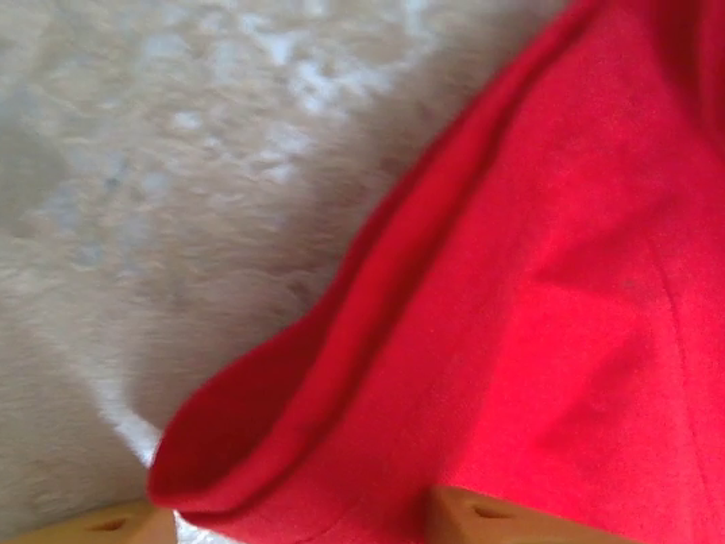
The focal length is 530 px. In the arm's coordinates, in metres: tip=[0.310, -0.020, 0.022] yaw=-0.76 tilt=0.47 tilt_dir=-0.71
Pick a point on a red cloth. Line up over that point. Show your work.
Red cloth: pixel (515, 338)
Where the gripper would land: (293, 512)
Offset right in the image ≈ 0.042 m
Offset up in the image ≈ 0.028 m
Image right, in the arm's axes = (cos(yaw), sin(yaw)) = (cos(-0.76), sin(-0.76)) = (0.725, -0.689)
Image up, in the arm's axes = (-sin(yaw), cos(yaw)) = (0.689, 0.725)
Move = offset right × image right + offset up × image up = 0.042 × (0.725, -0.689) + 0.028 × (0.689, 0.725) = (0.050, -0.009) m
New position = tip + move = (0.310, -0.020) + (0.050, -0.009) = (0.360, -0.029) m
Distance to move = √(0.050² + (-0.009)²) = 0.051 m
Already lined up (within 0.02 m)? 0.051 ≥ 0.02, so no
